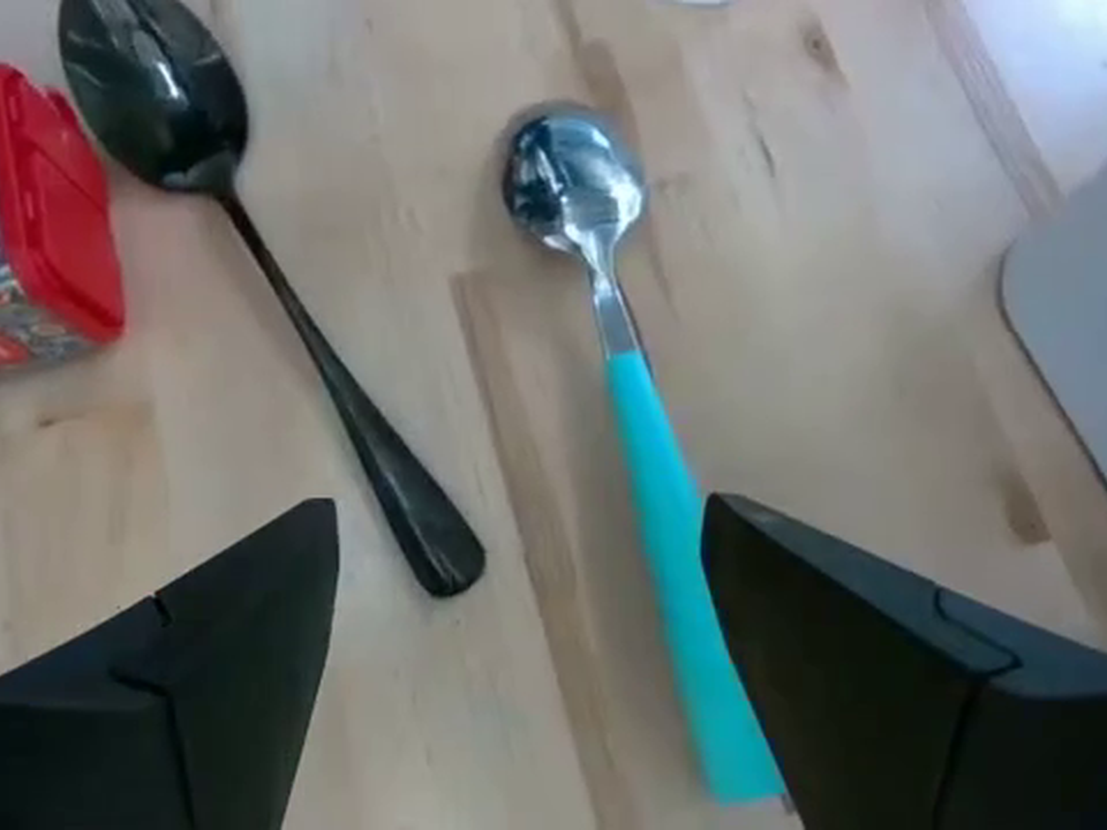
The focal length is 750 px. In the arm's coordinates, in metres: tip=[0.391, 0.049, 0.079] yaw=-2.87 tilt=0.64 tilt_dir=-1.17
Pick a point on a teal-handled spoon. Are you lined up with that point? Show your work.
Teal-handled spoon: at (644, 483)
Going straight down, the gripper lands at: (540, 574)
Error right in the image ≈ 0.027 m
Error up in the image ≈ 0.022 m
Image right, in the arm's axes = (cos(yaw), sin(yaw)) = (cos(-2.87), sin(-2.87)) = (-0.963, -0.268)
Image up, in the arm's axes = (-sin(yaw), cos(yaw)) = (0.268, -0.963)
Move = error right × image right + error up × image up = 0.027 × (-0.963, -0.268) + 0.022 × (0.268, -0.963) = (-0.020, -0.028) m
New position = tip + move = (0.391, 0.049) + (-0.020, -0.028) = (0.371, 0.021) m
Distance to move = √((-0.020)² + (-0.028)²) = 0.034 m
Lined up (within 0.02 m)? 0.034 ≥ 0.02, so no
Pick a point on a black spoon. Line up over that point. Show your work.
Black spoon: at (284, 275)
Going straight down, the gripper lands at: (540, 574)
Error right in the image ≈ -0.071 m
Error up in the image ≈ 0.084 m
Image right, in the arm's axes = (cos(yaw), sin(yaw)) = (cos(-2.87), sin(-2.87)) = (-0.963, -0.268)
Image up, in the arm's axes = (-sin(yaw), cos(yaw)) = (0.268, -0.963)
Move = error right × image right + error up × image up = -0.071 × (-0.963, -0.268) + 0.084 × (0.268, -0.963) = (0.091, -0.062) m
New position = tip + move = (0.391, 0.049) + (0.091, -0.062) = (0.482, -0.013) m
Distance to move = √(0.091² + (-0.062)²) = 0.110 m
Lined up before moving (within 0.02 m)? 0.110 ≥ 0.02, so no
